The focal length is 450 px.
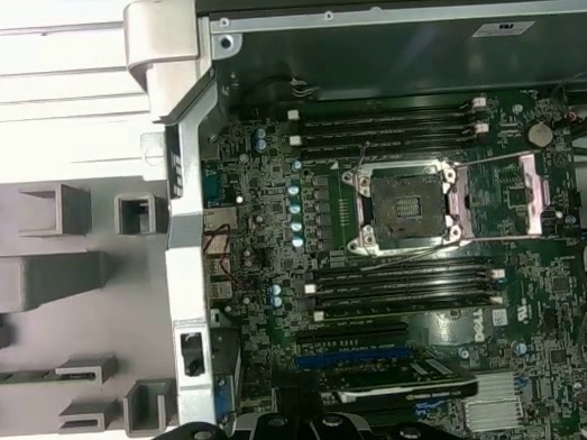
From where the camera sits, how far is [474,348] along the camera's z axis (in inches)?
14.42

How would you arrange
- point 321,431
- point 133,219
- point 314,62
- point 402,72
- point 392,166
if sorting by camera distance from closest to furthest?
point 321,431
point 314,62
point 402,72
point 133,219
point 392,166

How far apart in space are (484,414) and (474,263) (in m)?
0.121

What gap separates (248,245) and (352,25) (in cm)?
19.1

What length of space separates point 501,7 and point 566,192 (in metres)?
0.215

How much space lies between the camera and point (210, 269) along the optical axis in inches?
13.25

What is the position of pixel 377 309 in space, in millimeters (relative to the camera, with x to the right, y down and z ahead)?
(67, 71, 360)

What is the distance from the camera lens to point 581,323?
35.9 cm

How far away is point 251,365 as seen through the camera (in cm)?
35.1

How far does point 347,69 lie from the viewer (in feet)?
0.974

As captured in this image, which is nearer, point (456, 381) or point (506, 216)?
point (456, 381)

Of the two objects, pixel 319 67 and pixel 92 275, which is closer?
pixel 319 67

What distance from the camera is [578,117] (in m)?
0.361

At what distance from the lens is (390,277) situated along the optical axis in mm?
362

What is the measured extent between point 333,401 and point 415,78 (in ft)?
0.777

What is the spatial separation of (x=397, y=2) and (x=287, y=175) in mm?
169

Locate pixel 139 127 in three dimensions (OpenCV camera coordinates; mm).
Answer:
(-130, -79, 370)

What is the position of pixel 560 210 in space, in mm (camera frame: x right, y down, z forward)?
(220, -8, 376)

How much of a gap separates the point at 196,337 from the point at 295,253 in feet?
0.540

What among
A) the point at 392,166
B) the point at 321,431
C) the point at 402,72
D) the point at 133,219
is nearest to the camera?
the point at 321,431

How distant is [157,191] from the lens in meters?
0.366

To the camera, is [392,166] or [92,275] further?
[392,166]

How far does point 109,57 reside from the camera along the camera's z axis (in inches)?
14.60
